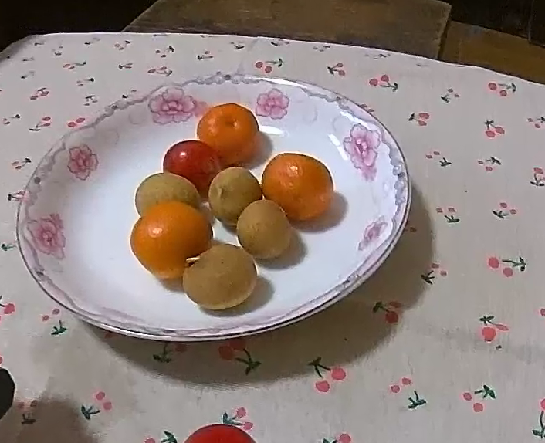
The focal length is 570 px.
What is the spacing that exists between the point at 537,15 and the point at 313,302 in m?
0.98

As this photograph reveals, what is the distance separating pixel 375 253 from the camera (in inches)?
9.01

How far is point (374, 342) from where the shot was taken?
0.24 m

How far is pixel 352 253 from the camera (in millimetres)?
252

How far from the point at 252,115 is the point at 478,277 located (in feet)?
0.48

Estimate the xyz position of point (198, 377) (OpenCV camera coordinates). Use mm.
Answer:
(-30, 64, 228)

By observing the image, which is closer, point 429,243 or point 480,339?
point 480,339

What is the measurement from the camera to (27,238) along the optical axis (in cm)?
24.8

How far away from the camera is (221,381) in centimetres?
22.6

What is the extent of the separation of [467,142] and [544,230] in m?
0.08

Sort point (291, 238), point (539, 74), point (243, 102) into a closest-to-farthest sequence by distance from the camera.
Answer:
point (291, 238), point (243, 102), point (539, 74)

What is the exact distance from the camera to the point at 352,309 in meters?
0.25

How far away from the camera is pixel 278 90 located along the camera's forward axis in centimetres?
32.7

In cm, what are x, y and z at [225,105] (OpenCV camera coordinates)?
(-2.5, -6.5, 31.4)

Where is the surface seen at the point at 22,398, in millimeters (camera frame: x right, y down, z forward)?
(-109, 74, 224)

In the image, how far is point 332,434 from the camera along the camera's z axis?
8.20 inches

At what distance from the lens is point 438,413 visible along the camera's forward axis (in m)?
0.21

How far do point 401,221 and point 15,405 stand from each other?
7.23 inches

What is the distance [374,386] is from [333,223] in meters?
0.09

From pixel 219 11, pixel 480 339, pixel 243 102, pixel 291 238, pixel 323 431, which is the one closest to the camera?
pixel 323 431

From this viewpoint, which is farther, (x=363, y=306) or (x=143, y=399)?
(x=363, y=306)

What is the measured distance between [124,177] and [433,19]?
1.074 feet
